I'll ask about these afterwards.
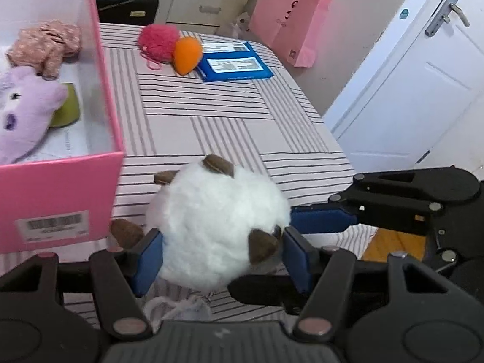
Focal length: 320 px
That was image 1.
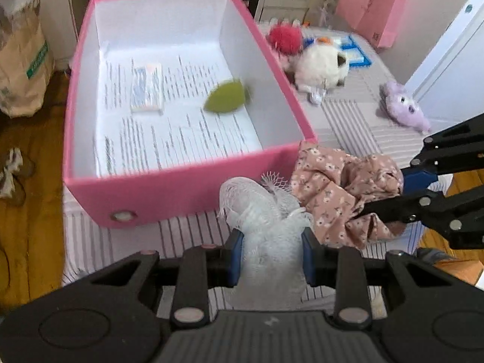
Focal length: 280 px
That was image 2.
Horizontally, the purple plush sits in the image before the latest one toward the left.
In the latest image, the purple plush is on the right.
